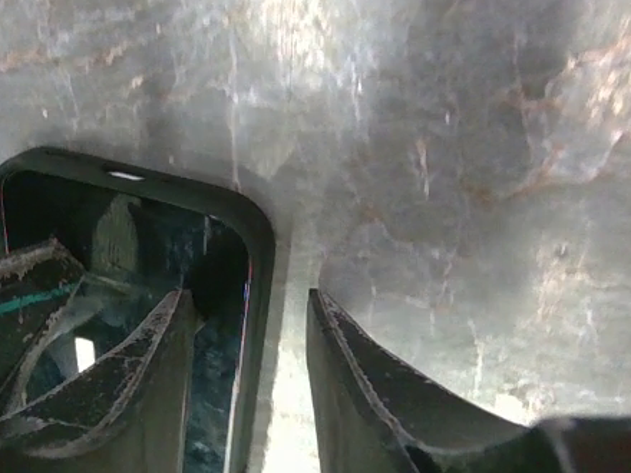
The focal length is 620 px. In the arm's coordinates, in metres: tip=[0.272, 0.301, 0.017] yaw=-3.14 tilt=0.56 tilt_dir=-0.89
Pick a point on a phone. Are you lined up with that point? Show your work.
Phone: pixel (161, 231)
Going straight down, the gripper lands at: (249, 306)
Gap right in the image ≈ -0.022 m
Gap up in the image ≈ 0.017 m
Image right, in the arm's axes = (cos(yaw), sin(yaw)) = (cos(-3.14), sin(-3.14)) = (-1.000, -0.002)
Image up, in the arm's axes = (-sin(yaw), cos(yaw)) = (0.002, -1.000)
Move = gap right × image right + gap up × image up = -0.022 × (-1.000, -0.002) + 0.017 × (0.002, -1.000) = (0.022, -0.017) m
Target = tip + move = (0.272, 0.301) + (0.022, -0.017) = (0.294, 0.284) m
Distance to move = √(0.022² + (-0.017)²) = 0.028 m
Lined up (within 0.02 m)? 0.028 ≥ 0.02, so no
